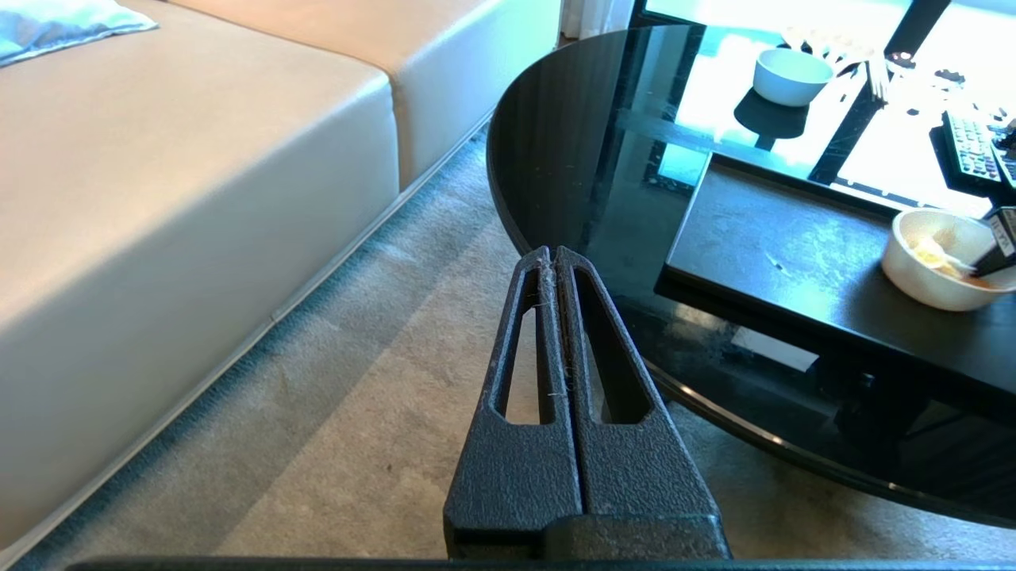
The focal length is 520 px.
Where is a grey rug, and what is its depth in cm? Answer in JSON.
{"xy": [298, 466], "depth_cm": 83.6}
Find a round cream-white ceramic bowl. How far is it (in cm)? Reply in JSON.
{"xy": [791, 72], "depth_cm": 85.2}
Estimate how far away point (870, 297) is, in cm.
53.2
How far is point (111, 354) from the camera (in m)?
0.603
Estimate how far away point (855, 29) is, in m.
1.741
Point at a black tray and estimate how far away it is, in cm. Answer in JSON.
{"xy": [781, 239], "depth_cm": 58.5}
